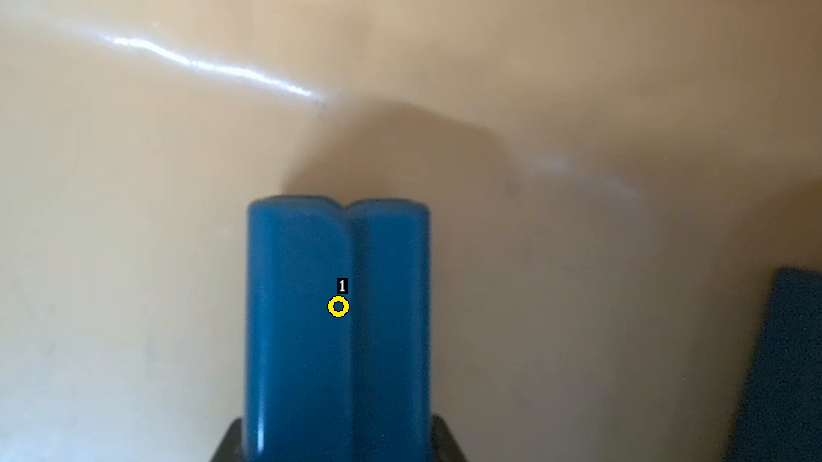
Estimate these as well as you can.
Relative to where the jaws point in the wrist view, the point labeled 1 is 37mm up.
